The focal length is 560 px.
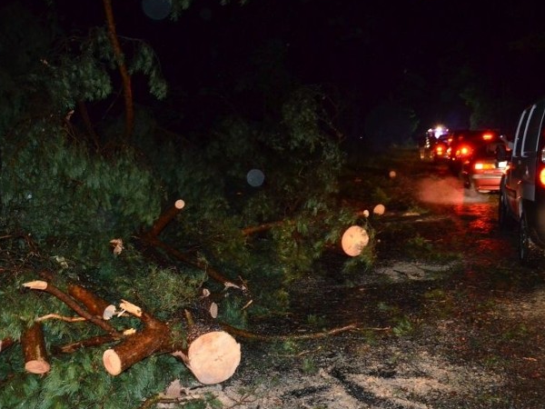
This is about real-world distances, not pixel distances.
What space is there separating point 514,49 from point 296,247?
60.8ft

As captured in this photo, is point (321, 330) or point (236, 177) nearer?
point (321, 330)

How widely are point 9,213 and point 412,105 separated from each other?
6290cm

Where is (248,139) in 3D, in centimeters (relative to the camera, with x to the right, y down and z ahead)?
(-39, -103, 887)

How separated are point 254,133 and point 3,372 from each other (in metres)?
5.59

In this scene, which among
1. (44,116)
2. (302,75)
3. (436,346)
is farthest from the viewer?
(302,75)

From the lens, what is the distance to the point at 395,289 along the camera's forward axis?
6.94 m

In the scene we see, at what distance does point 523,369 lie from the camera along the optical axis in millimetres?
4647

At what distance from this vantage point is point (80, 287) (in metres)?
4.88

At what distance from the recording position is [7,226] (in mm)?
5744

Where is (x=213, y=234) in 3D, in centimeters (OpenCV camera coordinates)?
(-80, 41, 748)

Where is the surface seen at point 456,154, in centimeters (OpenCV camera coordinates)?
(575, -156, 1810)

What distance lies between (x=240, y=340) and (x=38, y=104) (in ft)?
12.0

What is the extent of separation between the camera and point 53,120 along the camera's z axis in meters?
6.20

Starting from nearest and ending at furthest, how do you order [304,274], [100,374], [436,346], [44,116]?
[100,374] → [436,346] → [44,116] → [304,274]

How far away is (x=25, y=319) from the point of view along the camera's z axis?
4194mm

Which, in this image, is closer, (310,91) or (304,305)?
(304,305)

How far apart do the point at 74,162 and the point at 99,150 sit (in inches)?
17.6

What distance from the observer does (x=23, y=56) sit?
22.6ft

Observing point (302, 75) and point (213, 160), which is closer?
point (213, 160)

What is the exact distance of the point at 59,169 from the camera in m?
6.08

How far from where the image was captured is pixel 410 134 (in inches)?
2449

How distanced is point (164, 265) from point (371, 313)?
8.43 feet
